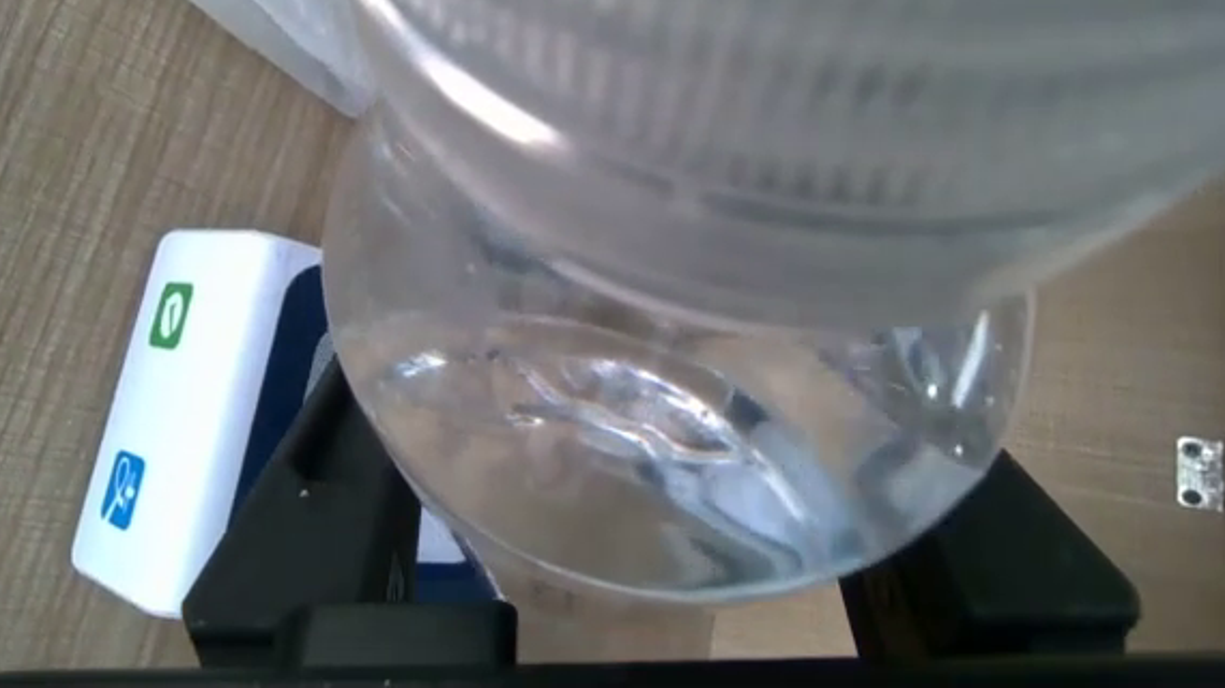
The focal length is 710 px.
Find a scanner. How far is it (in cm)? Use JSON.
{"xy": [179, 450], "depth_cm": 17.3}
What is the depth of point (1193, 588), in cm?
31.0
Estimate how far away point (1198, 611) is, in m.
0.308
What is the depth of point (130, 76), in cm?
20.4
